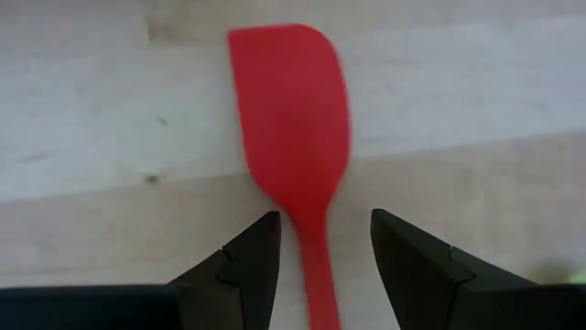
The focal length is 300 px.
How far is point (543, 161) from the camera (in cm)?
11.6
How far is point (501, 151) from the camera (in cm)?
11.4
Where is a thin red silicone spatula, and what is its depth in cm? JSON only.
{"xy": [286, 67], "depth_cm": 10.4}
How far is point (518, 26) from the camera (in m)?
0.111
